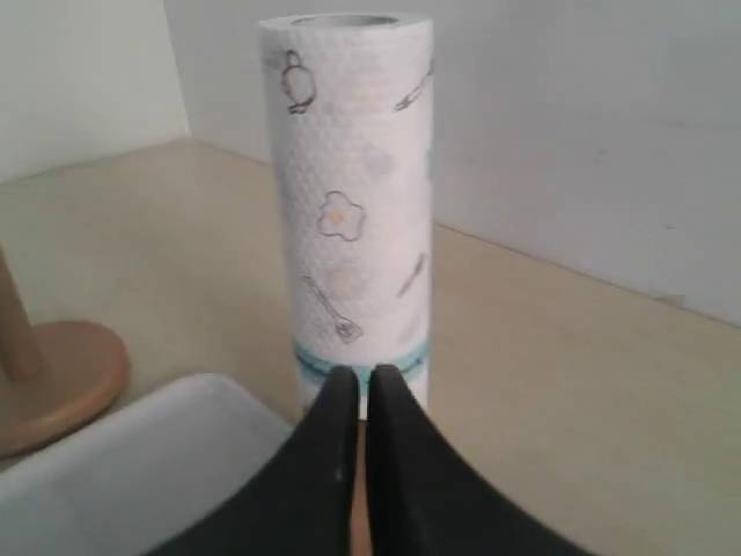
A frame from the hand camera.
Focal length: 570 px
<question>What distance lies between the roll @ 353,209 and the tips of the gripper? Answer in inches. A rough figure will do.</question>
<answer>6 inches away.</answer>
